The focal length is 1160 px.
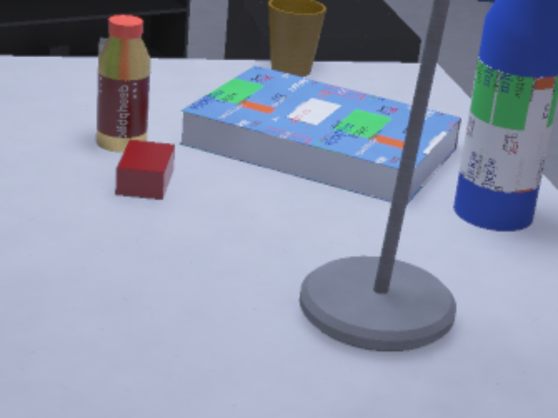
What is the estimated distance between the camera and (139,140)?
108.9cm

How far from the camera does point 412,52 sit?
9.328 ft

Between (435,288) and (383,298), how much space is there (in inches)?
1.86

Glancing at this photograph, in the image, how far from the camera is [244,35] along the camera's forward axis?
2929 mm

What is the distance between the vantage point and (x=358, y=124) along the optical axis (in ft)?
3.78

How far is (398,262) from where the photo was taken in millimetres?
942

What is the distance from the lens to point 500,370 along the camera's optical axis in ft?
2.77

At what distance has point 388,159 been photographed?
1.08 metres

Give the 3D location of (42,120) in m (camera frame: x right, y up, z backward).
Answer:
(-0.233, 0.088, -1.180)

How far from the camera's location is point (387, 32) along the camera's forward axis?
2.84 m

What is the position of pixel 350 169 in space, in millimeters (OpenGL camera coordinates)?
(67, 37, -1088)
